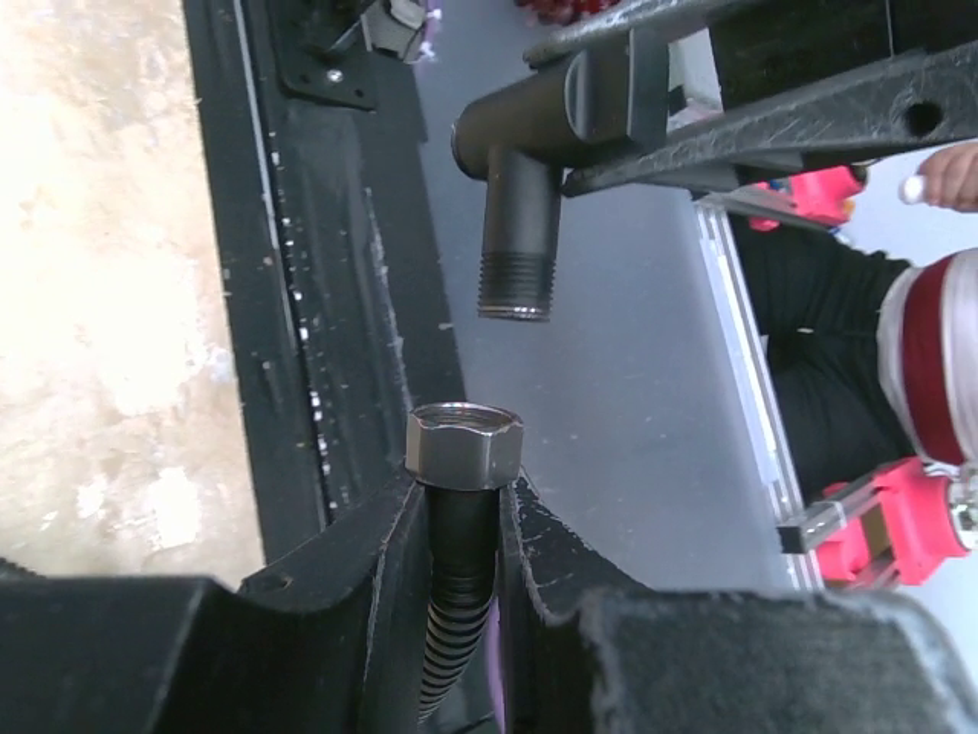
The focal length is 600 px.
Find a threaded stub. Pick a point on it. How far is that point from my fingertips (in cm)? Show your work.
Where the fingertips would meet: pixel (465, 470), depth ≈ 14.8 cm
Threaded stub: pixel (517, 282), depth ≈ 15.0 cm
Ahead = object depth − fingertip depth = 15.0 − 14.8 = 0.2 cm
Right of the fingertips ≈ 1.3 cm
Down from the fingertips ≈ -4.7 cm
Distance = √(ahead² + right² + down²) = √(0.2² + 1.3² + (-4.7)²) = 4.9 cm
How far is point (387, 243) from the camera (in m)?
0.405
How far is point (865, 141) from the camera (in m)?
0.136
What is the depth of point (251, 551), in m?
0.310
